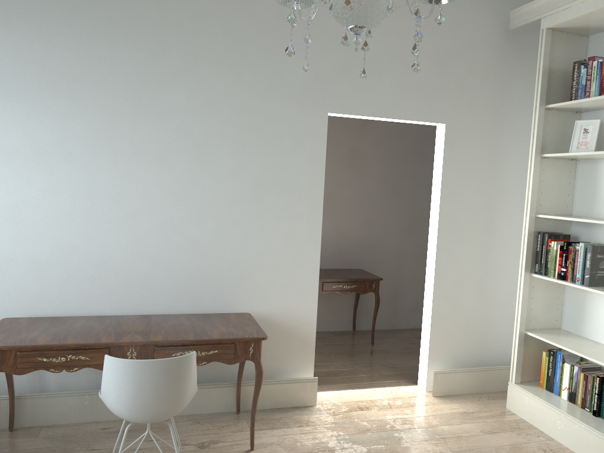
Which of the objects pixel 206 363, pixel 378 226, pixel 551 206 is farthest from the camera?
pixel 378 226

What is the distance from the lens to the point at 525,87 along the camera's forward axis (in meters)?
3.96

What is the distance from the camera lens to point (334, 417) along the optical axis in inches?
135

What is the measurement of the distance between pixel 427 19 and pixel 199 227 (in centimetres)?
215

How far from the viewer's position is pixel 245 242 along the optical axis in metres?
3.45

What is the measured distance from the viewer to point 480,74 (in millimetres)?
3836

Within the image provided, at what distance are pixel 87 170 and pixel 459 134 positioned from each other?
8.41 ft

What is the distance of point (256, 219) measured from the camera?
3.46 m

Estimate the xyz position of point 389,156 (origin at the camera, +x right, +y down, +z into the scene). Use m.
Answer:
(0.91, -0.73, 5.46)

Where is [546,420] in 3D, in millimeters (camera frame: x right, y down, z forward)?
(1569, 1247, 3357)

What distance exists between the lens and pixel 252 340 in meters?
2.87

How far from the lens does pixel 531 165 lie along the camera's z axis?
11.7 ft

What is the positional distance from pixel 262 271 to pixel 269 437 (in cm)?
104

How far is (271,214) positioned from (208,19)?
1.28 meters

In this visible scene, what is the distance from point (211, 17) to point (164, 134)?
2.58 ft

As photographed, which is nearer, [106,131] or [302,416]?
[106,131]

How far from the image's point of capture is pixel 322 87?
138 inches

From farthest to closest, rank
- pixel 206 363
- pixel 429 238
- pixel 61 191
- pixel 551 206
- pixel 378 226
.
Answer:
pixel 378 226 → pixel 429 238 → pixel 551 206 → pixel 61 191 → pixel 206 363

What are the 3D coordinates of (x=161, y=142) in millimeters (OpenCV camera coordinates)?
(-869, -521, 3243)

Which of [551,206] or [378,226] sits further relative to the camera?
[378,226]

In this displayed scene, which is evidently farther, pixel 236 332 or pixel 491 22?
pixel 491 22

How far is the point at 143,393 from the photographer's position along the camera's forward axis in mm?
2326

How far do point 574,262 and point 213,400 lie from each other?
247 centimetres
